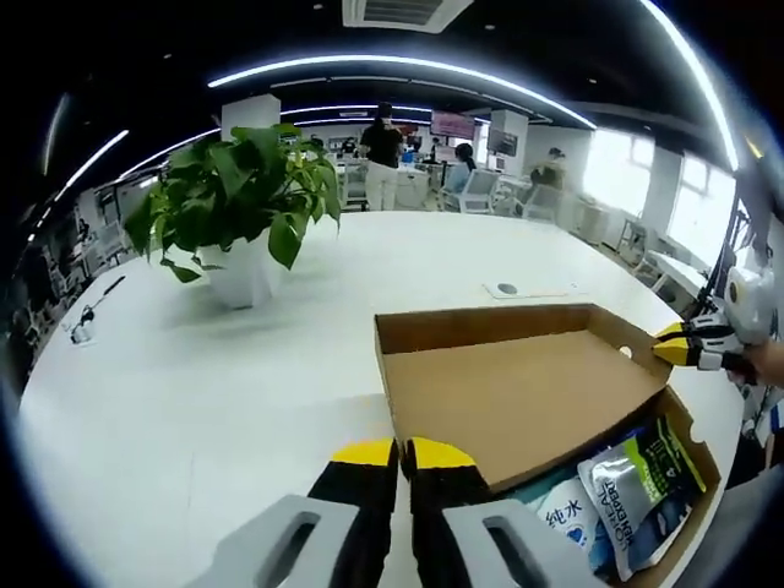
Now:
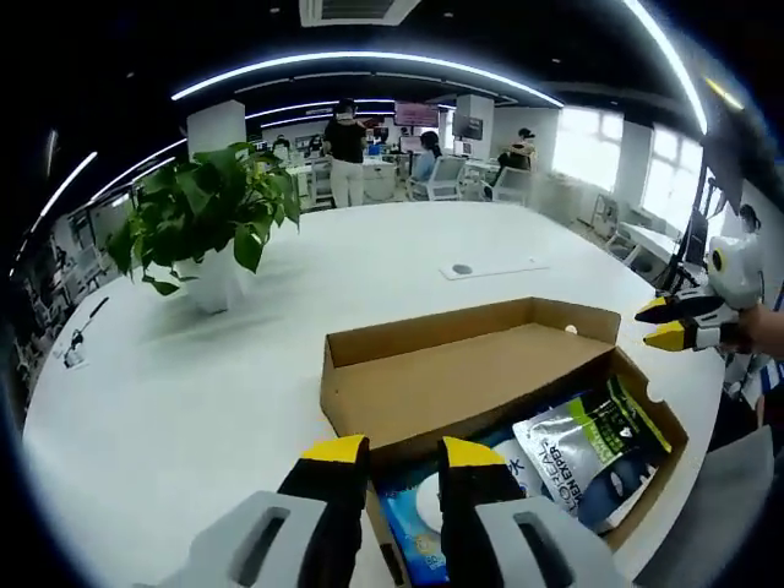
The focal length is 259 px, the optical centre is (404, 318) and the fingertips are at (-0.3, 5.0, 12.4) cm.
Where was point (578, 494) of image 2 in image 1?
[630, 535]
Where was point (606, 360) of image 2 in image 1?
[658, 398]
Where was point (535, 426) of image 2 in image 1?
[597, 467]
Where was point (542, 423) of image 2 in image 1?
[602, 463]
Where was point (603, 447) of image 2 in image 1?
[652, 488]
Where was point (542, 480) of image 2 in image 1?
[599, 520]
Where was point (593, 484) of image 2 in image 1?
[642, 525]
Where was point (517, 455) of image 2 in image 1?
[576, 495]
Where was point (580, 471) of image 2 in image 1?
[632, 511]
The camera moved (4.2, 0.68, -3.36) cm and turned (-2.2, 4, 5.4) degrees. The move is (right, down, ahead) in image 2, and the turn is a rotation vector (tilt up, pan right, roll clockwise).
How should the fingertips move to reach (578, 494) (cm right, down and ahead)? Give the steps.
In image 1: (630, 535)
Lens distortion: too large to triangulate
Depth ≈ 12.8 cm
Right of the camera ≈ 13.3 cm
Down from the camera ≈ 13.3 cm
Offset = (right, down, depth) - fingertips = (13.3, 13.3, 12.8) - (-0.3, 5.0, 12.4) = (13.6, 8.3, 0.4) cm
If I closed now, would that point be between the fingertips? no
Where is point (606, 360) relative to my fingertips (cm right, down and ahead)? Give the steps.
In image 1: (658, 398)
Lens distortion: too large to triangulate
Depth ≈ 22.5 cm
Right of the camera ≈ 23.1 cm
Down from the camera ≈ 4.8 cm
Offset = (right, down, depth) - fingertips = (23.1, 4.8, 22.5) - (-0.3, 5.0, 12.4) = (23.4, -0.2, 10.1) cm
If I closed now, would that point be between the fingertips? no
